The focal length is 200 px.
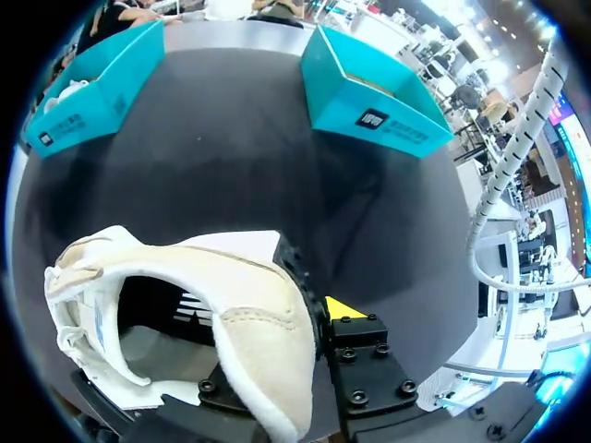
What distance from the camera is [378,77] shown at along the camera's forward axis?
18.70 inches

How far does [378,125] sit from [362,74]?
30.8cm

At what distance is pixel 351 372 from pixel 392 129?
0.448 m

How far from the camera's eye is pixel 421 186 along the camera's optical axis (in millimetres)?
458

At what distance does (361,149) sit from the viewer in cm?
39.7

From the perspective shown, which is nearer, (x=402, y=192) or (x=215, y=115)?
(x=215, y=115)

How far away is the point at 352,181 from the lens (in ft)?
1.192

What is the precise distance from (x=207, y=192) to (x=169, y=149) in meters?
0.115

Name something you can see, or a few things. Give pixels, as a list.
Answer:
- shoe (240, 305)

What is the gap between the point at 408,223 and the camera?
0.402 meters

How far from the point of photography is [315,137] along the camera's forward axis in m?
0.355

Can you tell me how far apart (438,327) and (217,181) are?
0.605 metres

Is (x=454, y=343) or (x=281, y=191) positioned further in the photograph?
(x=454, y=343)

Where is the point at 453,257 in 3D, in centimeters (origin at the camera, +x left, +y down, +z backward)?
(-43.9, 9.4, -46.3)

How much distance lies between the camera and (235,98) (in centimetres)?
31.1

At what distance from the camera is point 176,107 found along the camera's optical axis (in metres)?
0.259

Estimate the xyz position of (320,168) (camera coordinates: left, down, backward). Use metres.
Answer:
(-0.022, -0.107, -0.343)
